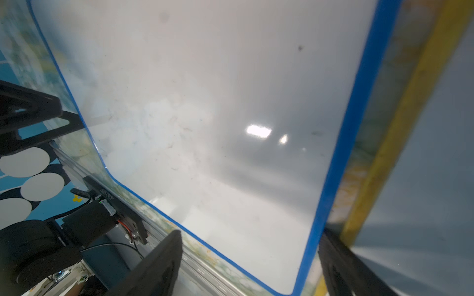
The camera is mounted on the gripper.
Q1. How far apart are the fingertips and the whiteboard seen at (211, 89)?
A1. The whiteboard seen at (211, 89) is 0.080 metres away.

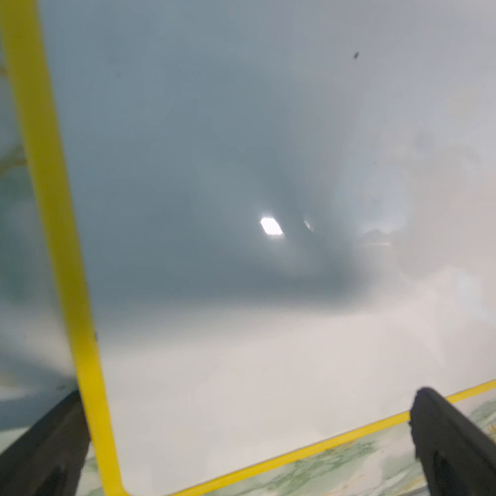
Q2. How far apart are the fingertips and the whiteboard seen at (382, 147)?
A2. The whiteboard seen at (382, 147) is 0.076 metres away.

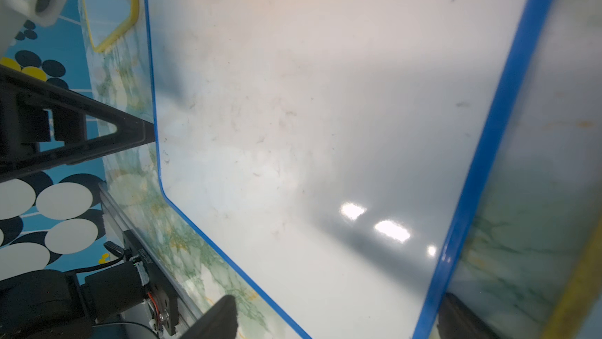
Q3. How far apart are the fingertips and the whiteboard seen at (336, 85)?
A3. The whiteboard seen at (336, 85) is 0.090 metres away.

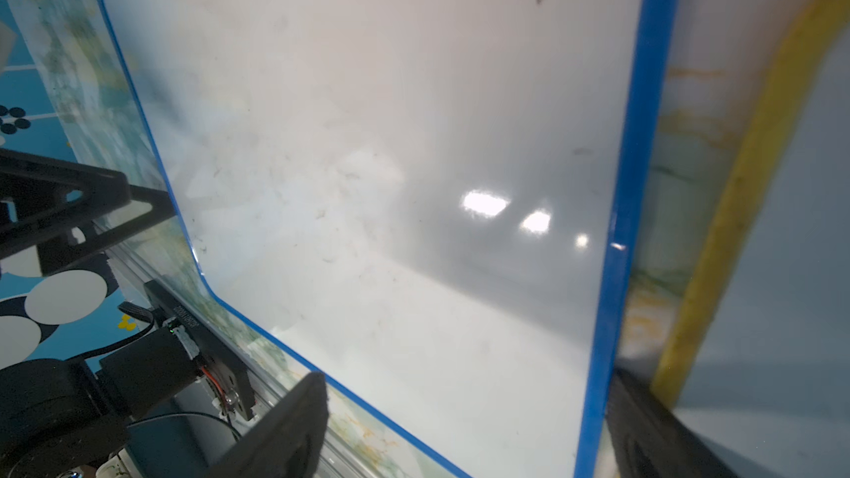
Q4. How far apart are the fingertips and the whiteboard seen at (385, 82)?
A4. The whiteboard seen at (385, 82) is 0.087 metres away.

